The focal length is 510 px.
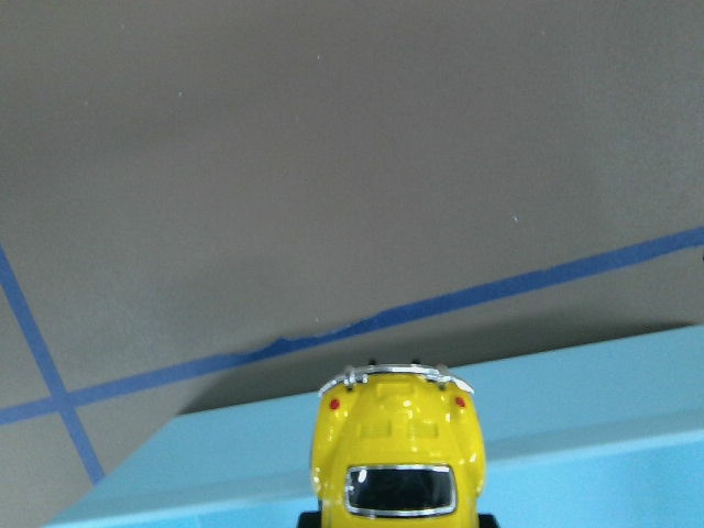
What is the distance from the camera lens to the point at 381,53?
0.815 ft

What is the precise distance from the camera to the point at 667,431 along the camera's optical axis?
17.7 cm

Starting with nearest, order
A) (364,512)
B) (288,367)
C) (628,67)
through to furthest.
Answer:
1. (364,512)
2. (628,67)
3. (288,367)

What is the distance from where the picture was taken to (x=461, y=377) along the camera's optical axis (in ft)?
0.853

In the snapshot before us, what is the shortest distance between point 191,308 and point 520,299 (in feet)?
0.586

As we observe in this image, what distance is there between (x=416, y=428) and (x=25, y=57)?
27.6 cm

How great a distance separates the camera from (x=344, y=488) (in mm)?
117

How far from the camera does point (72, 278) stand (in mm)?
287

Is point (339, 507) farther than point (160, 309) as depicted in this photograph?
No

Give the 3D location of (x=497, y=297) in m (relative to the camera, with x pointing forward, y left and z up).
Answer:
(0.266, -0.076, -0.019)

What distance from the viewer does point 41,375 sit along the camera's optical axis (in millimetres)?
302

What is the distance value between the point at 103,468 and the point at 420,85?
0.953 ft

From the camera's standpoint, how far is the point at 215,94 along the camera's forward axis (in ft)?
0.853

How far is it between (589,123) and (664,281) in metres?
0.089

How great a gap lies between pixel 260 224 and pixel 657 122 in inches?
8.04

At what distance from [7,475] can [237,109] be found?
0.273 m

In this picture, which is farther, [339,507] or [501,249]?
[501,249]

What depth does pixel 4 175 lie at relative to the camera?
0.279 m

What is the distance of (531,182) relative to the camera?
0.833 ft

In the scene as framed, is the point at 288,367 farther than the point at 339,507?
Yes

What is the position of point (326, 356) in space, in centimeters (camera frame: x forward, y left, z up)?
(28.2, 1.4, -5.3)

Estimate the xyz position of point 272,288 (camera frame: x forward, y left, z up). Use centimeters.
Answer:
(27.7, 4.4, -1.5)

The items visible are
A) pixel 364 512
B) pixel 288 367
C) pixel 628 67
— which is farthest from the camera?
pixel 288 367
